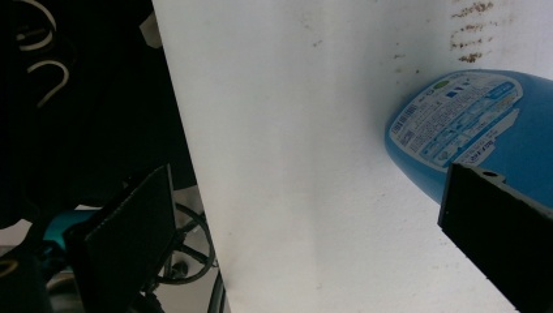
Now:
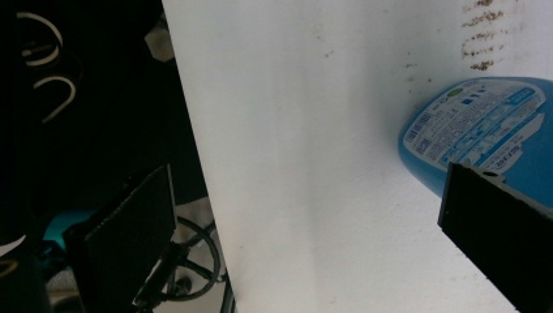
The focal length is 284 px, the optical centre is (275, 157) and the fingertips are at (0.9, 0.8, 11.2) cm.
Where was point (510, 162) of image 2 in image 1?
[483, 156]
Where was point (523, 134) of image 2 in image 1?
[498, 129]
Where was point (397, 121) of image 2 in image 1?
[384, 113]
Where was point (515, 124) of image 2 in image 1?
[492, 119]
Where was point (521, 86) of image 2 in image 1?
[502, 80]
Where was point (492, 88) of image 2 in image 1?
[476, 81]
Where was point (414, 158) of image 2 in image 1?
[397, 150]
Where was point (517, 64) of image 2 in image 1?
[505, 57]
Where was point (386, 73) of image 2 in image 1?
[374, 64]
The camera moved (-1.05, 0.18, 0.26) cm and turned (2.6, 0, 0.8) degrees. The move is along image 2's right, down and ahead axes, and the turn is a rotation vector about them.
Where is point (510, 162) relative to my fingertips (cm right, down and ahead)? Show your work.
Match in image 1: (483, 156)
Lens distortion: small
Without the rotation = (483, 156) rotated by (-2.6, 0, -0.8) degrees = (483, 166)
Disparity in x = 483 − 510 = -27 px
Pixels from centre = 483 − 275 = 208 px
Depth = (focal length × move right − pixels from centre × move ahead) / disparity = (284 × (-1.05) − 208 × 0.26) / (-27) = (-298.2 − 54.08) / (-27) = -352.28 / (-27) = 13.0 cm
Right of the camera = (x − centre x) × depth / focal length = (510 − 275) × 13.0 / 284 = 10.8 cm
Down from the camera = (y − centre y) × depth / focal length = (162 − 157) × 13.0 / 284 = 0.2 cm
From the fingertips = (right, down, depth) − fingertips = (10.8, 0.2, 13.0) − (0.9, 0.8, 11.2) = (9.9, -0.6, 1.8) cm
Would closing now pinch that exact spot? no
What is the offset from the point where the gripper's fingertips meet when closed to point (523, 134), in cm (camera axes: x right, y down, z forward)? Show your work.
Match in image 1: (498, 129)
Lens distortion: small
Without the rotation = (498, 129) rotated by (-2.6, 0, -0.8) degrees = (497, 139)
Disparity in x = 497 − 523 = -26 px
Pixels from centre = 497 − 275 = 222 px
Depth = (focal length × move right − pixels from centre × move ahead) / disparity = (284 × (-1.05) − 222 × 0.26) / (-26) = (-298.2 − 57.72) / (-26) = -355.92 / (-26) = 13.7 cm
Right of the camera = (x − centre x) × depth / focal length = (523 − 275) × 13.7 / 284 = 12.0 cm
Down from the camera = (y − centre y) × depth / focal length = (134 − 157) × 13.7 / 284 = -1.1 cm
From the fingertips = (right, down, depth) − fingertips = (12.0, -1.1, 13.7) − (0.9, 0.8, 11.2) = (11.1, -1.9, 2.5) cm
Would closing now pinch that exact spot? no
